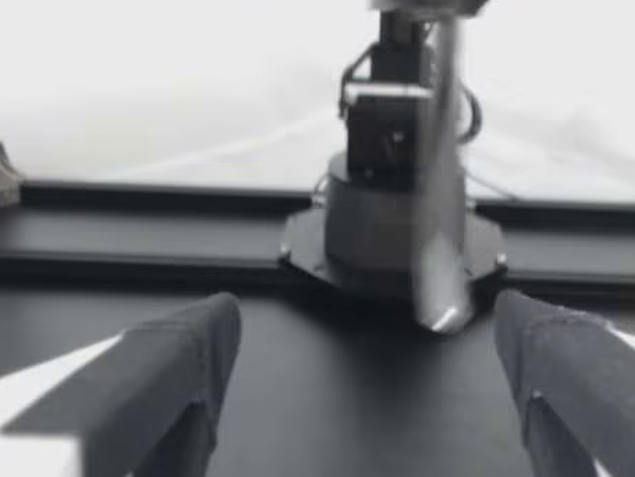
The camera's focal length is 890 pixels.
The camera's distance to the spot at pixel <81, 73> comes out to 105.5 centimetres.
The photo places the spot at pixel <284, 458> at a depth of 56.5 centimetres.
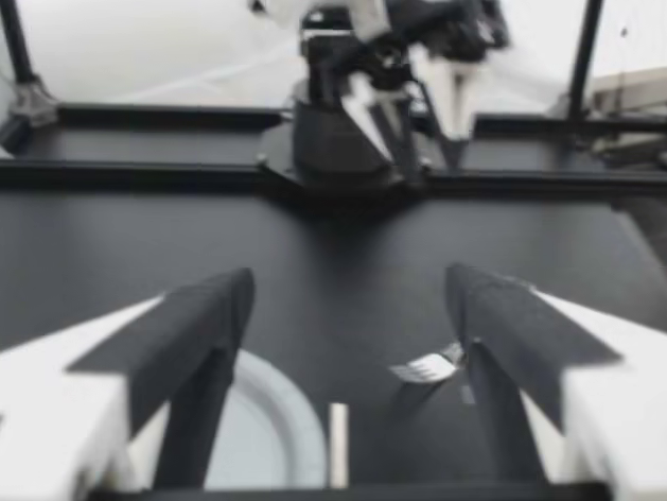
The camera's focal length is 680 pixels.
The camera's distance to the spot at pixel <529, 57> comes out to 100.0 centimetres.
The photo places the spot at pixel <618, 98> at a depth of 105.1 centimetres.
